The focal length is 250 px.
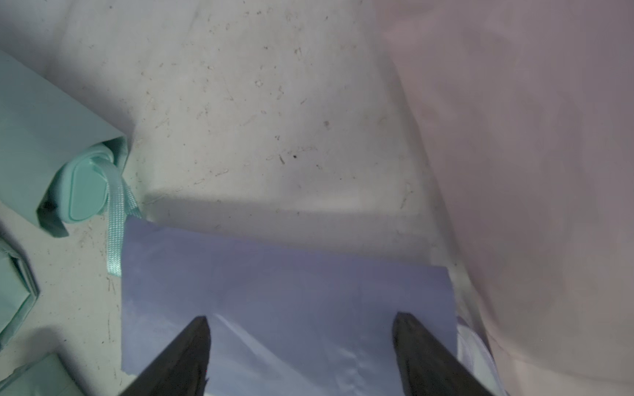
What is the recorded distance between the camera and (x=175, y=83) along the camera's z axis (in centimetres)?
13.9

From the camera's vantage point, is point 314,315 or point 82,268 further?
point 82,268

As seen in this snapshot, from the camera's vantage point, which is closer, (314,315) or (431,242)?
(314,315)

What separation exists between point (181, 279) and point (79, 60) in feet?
0.500

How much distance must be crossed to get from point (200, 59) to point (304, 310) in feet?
0.447

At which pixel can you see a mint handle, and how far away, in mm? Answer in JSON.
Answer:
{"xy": [85, 186], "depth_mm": 135}

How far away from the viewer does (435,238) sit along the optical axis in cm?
12.7

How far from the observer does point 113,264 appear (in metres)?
0.138

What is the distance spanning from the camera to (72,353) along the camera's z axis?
0.183 meters

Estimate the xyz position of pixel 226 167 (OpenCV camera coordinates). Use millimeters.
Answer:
(-53, -17, 141)

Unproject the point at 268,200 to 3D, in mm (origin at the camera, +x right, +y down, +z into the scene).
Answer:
(-28, 1, 139)

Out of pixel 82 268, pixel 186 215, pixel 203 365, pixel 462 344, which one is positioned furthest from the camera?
pixel 82 268

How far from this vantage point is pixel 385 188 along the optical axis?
5.03 inches

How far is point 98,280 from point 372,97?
217 millimetres

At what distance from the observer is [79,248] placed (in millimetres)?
168

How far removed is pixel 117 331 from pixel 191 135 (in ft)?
0.483

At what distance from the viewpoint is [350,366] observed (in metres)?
0.103

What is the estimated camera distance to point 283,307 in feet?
0.359
